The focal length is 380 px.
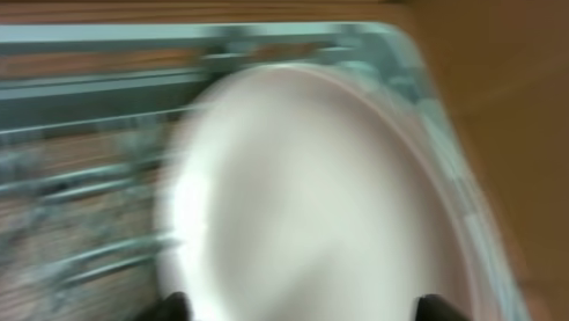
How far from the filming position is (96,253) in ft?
0.78

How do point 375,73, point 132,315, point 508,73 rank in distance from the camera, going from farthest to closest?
point 508,73 → point 375,73 → point 132,315

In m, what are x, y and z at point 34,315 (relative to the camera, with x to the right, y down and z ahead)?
(-0.144, 0.090, 0.218)

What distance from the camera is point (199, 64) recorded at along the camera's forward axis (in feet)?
0.78

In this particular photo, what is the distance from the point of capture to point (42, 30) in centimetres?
17.7

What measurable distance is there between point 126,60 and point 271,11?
218 mm

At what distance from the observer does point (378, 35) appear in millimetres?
306

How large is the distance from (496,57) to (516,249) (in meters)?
0.22

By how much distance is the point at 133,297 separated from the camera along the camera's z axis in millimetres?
238

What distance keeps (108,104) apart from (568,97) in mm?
410

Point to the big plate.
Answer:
(304, 189)

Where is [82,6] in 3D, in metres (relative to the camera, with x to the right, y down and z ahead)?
(-0.157, -0.120, 0.304)

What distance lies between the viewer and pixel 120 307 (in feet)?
0.77

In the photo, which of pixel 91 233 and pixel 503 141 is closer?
pixel 91 233

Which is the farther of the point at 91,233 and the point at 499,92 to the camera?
the point at 499,92

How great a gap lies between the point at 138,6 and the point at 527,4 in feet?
1.23

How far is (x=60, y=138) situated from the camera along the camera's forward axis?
25.3cm

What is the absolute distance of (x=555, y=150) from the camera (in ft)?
1.24
